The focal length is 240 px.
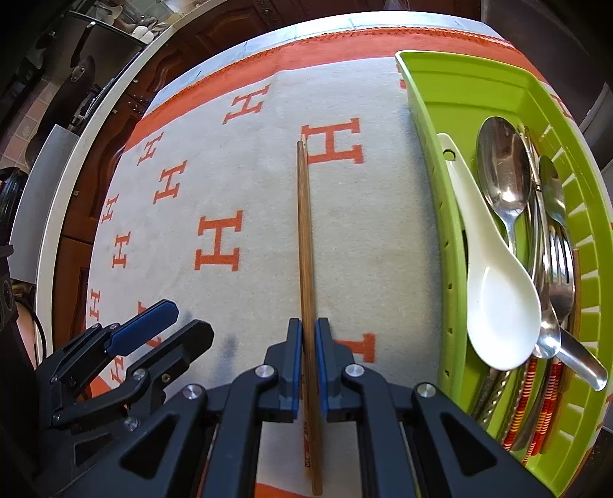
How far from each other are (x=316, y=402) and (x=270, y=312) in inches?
2.40

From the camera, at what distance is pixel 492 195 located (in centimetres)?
9.4

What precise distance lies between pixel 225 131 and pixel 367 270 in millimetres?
187

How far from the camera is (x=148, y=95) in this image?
423 millimetres

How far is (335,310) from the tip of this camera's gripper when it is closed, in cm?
1.8

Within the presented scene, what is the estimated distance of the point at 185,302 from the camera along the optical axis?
166 mm

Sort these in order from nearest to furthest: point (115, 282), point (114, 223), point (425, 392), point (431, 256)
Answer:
point (425, 392)
point (431, 256)
point (115, 282)
point (114, 223)

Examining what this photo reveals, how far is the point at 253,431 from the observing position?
2.10 inches

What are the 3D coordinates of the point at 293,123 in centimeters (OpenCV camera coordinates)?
(-1.1, -11.5, 16.6)

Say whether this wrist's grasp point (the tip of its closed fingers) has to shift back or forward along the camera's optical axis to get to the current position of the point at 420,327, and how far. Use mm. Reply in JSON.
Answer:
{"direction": "back", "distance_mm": 18}

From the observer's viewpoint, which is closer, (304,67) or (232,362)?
(232,362)

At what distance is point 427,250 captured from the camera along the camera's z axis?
4.62 inches

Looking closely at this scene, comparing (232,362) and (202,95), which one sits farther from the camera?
(202,95)

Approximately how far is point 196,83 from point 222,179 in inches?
10.00

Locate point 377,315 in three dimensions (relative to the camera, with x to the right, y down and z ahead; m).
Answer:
(0.038, 0.027, 0.120)

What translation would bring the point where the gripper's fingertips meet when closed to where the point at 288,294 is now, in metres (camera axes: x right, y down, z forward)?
(-0.012, -0.019, 0.009)

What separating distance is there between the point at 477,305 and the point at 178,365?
0.484 ft

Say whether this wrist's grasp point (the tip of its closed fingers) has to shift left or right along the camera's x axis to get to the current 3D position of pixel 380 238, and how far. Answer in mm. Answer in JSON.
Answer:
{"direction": "right", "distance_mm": 40}

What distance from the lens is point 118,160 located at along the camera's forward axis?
386 millimetres

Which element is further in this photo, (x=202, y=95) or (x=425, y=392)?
(x=202, y=95)

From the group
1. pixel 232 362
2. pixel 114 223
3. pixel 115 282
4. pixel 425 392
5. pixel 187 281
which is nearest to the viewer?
pixel 425 392

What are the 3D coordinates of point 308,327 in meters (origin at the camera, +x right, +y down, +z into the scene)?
(0.001, 0.034, 0.124)

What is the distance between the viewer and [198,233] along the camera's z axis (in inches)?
6.87

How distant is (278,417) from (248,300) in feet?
0.296

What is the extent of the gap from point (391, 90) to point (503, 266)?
0.513 ft

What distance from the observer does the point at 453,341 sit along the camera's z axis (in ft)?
0.249

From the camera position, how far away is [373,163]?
0.137 meters
